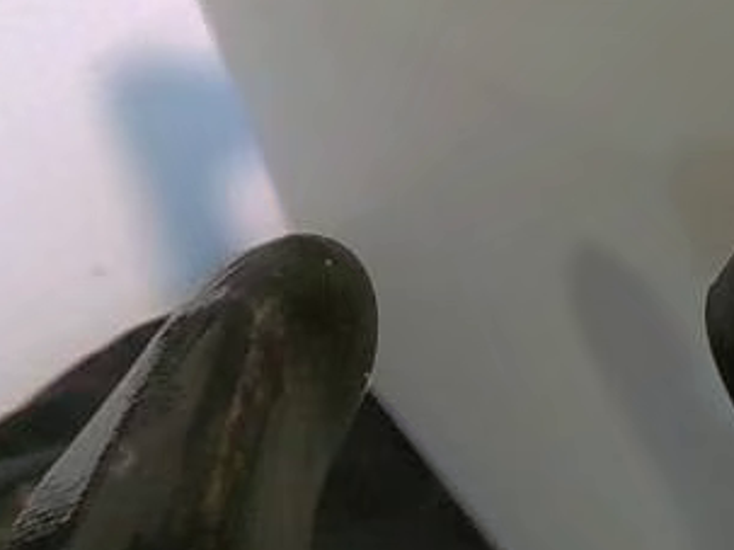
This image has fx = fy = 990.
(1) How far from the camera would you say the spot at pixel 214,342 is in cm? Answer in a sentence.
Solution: It's 7.4 cm away.
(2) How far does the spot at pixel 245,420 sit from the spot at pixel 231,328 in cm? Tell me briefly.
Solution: About 0.9 cm.
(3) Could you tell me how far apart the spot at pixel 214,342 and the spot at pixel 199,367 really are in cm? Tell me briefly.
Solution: Approximately 0.3 cm.
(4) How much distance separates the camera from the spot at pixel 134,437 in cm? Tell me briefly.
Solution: Approximately 6.7 cm.
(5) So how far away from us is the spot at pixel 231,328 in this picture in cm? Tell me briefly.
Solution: Maybe 7.6 cm.
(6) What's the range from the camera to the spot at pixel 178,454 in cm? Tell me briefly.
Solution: Around 6.6 cm.
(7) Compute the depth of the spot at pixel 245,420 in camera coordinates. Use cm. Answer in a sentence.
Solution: That's 6.9 cm.
